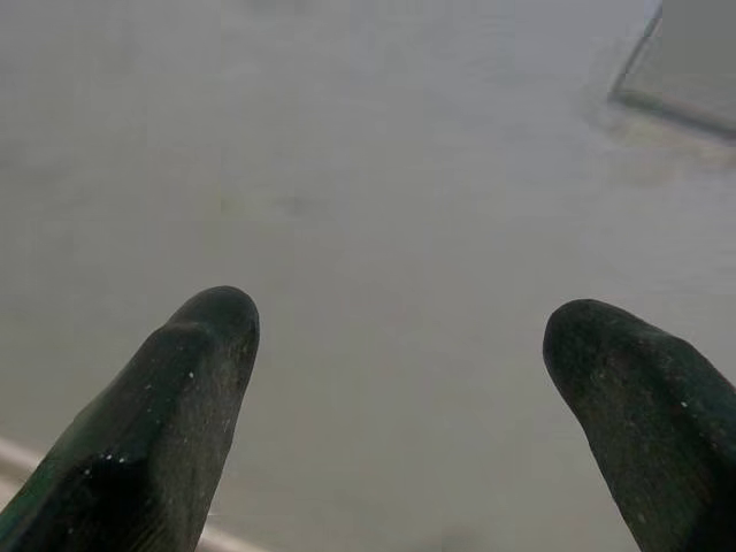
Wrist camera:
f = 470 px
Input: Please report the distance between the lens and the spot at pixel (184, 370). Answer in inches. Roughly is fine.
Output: Looks like 3 inches.
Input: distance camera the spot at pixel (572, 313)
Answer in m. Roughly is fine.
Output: Roughly 0.10 meters.
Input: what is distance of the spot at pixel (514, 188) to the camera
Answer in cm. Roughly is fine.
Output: It's about 38 centimeters away.
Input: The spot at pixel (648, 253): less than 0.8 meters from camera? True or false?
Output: true
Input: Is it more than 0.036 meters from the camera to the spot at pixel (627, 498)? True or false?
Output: true
